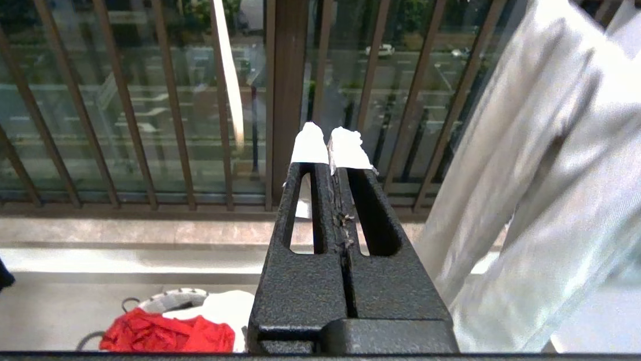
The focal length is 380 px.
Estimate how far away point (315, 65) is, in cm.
95.2
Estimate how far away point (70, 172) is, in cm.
119.4
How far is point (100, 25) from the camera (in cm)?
86.1
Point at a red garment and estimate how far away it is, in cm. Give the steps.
Location: (142, 332)
Edge pixels: (108, 329), (233, 330)
Size in the image = √((233 − 108)² + (330 − 329)²) = 125 px
Actual size ≈ 31.5 cm
Depth = focal length × actual size / size in the image = 380 × 31.5 / 125 = 95.8 cm
